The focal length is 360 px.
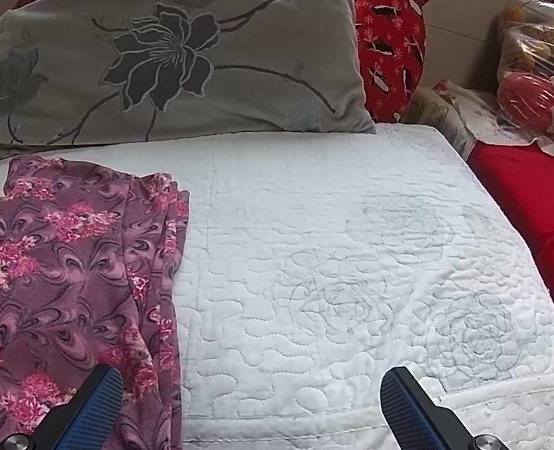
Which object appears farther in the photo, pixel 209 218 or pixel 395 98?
pixel 395 98

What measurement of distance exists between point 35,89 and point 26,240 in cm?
32.6

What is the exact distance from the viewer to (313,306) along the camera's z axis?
0.926 feet

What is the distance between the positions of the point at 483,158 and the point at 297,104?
0.382m

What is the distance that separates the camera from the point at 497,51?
0.867 m

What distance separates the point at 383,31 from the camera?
57.5cm

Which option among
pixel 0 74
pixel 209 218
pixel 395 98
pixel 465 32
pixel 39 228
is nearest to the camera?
pixel 39 228

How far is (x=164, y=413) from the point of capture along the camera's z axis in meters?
0.206

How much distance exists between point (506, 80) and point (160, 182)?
0.799 m

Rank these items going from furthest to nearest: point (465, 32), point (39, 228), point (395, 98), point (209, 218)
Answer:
point (465, 32) → point (395, 98) → point (209, 218) → point (39, 228)

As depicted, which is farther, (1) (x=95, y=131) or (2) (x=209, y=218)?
(1) (x=95, y=131)

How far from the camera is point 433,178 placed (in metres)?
0.456

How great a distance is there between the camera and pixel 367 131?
550mm

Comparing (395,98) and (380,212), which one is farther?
(395,98)

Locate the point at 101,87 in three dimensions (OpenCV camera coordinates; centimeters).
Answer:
(-24.7, -20.7, 45.8)

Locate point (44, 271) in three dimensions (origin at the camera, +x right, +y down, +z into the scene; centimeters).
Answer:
(-18.7, 3.4, 24.8)

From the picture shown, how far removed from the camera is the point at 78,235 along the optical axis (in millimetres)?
282

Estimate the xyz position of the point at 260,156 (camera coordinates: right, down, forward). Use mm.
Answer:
(-20, -87, 456)

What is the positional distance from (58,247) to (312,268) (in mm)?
221

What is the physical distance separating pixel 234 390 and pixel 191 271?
114mm

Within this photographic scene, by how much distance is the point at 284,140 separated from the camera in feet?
1.630

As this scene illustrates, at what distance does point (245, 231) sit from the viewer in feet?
1.128

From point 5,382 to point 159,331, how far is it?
130 millimetres
